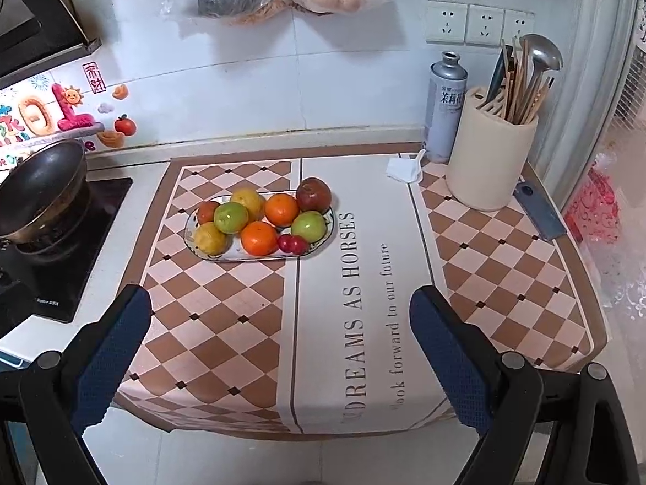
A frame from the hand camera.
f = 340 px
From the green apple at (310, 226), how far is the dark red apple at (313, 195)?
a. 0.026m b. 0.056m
b. 0.056m
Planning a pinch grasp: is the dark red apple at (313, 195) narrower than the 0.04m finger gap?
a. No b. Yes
a. No
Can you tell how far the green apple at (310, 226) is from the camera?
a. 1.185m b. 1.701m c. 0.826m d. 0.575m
d. 0.575m
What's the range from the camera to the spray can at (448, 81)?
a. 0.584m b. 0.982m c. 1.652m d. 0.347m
a. 0.584m
